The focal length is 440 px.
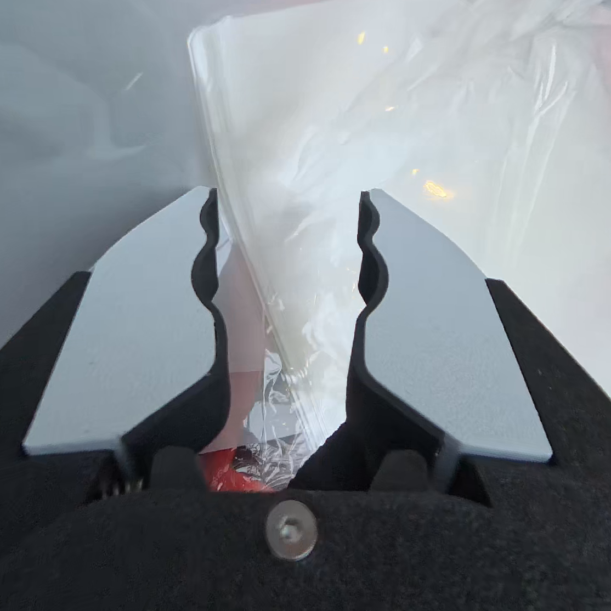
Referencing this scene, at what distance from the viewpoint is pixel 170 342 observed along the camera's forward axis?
79 mm

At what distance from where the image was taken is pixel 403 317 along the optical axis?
0.086 meters

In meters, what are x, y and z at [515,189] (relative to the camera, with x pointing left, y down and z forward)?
(-0.093, -0.054, 0.192)

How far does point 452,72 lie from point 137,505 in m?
0.185

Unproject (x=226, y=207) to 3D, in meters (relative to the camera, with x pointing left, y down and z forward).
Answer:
(0.027, -0.036, 0.148)

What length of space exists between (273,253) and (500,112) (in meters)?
0.119

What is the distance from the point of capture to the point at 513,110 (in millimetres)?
185

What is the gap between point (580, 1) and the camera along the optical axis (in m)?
0.188

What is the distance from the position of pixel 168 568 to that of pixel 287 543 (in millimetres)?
14

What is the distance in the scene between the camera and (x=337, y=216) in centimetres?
16.5

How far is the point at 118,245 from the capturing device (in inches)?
3.85

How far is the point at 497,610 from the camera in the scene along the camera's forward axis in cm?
5.2

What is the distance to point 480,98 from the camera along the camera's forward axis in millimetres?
178

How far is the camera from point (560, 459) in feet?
0.223

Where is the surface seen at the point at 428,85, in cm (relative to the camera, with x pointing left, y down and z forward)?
(-5.0, -9.1, 16.7)
